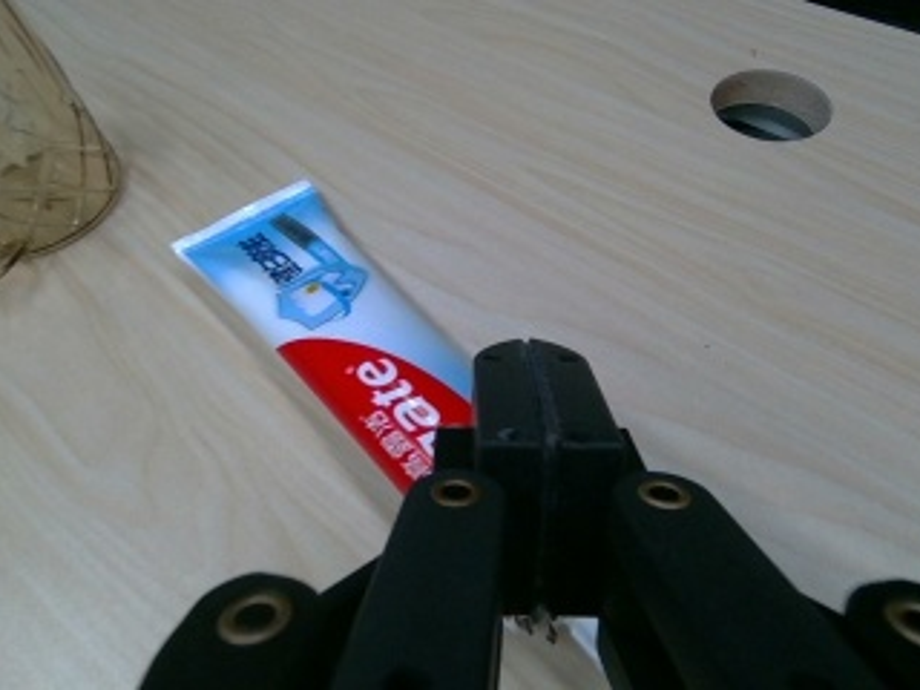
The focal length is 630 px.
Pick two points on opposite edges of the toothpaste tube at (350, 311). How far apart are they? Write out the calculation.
Actual size ≈ 4.2 cm
Opposite edges: (292, 366), (384, 280)
Apparent size = √((384 − 292)² + (366 − 280)²) = 126 px
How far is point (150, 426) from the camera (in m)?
0.209
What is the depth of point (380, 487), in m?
0.191
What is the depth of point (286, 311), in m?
0.200
